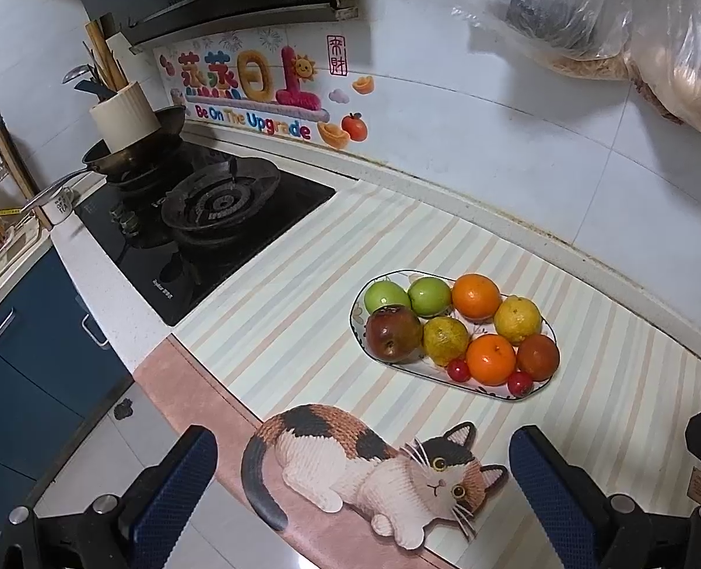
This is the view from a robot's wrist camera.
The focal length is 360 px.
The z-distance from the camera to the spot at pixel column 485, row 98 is 44.2 cm.
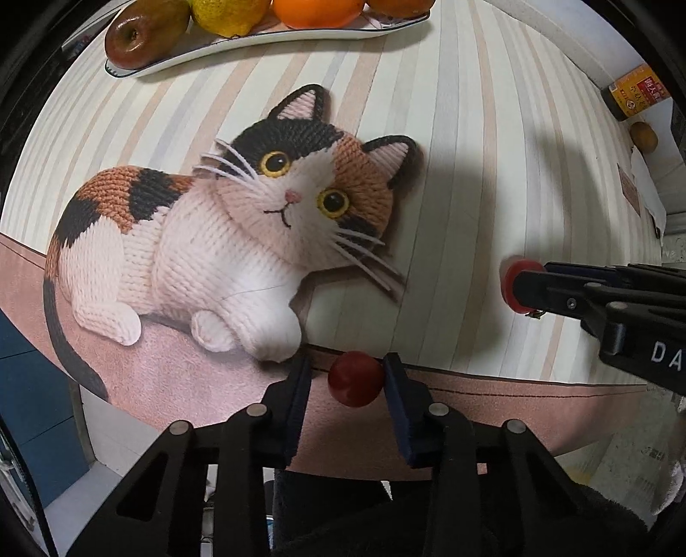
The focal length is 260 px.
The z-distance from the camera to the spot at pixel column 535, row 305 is 10.2 cm.
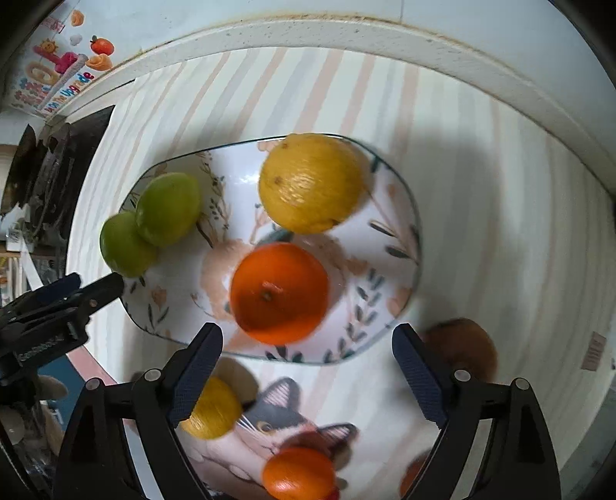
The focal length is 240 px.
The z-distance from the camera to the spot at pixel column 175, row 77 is 21.8 cm.
